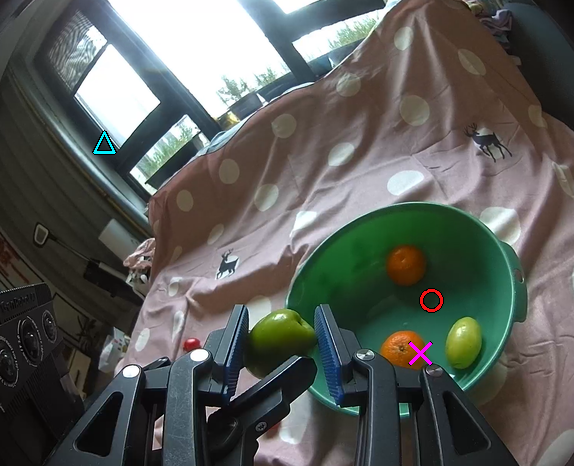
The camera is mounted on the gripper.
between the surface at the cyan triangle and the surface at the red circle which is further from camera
Given the surface at the cyan triangle and the surface at the red circle, the farther one from the lens is the surface at the cyan triangle.
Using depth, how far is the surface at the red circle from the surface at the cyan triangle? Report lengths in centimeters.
The distance of the surface at the red circle from the surface at the cyan triangle is about 172 cm.
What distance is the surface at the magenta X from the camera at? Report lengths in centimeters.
The estimated depth of the surface at the magenta X from the camera is 16 cm.
